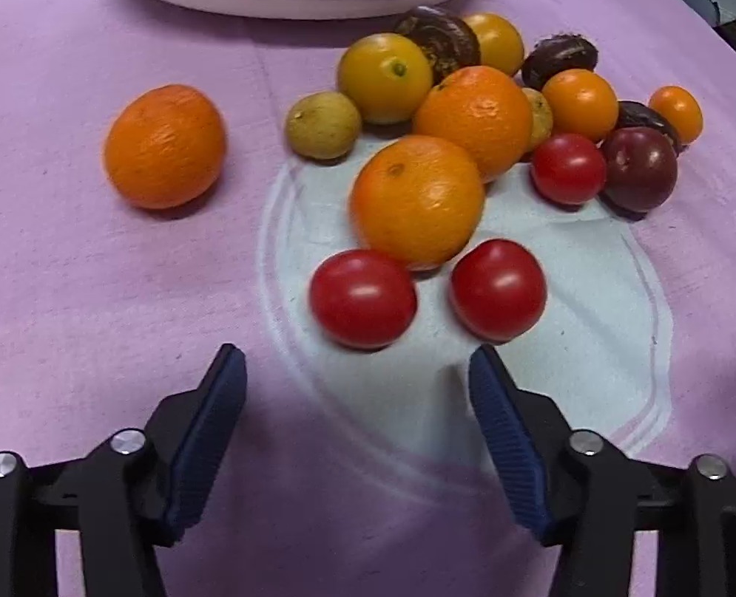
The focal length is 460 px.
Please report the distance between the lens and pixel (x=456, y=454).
The depth is 126 mm.
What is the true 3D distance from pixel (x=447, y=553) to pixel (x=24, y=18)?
It's about 338 mm.
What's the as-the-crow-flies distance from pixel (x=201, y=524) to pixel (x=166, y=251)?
I'd say 86 mm.
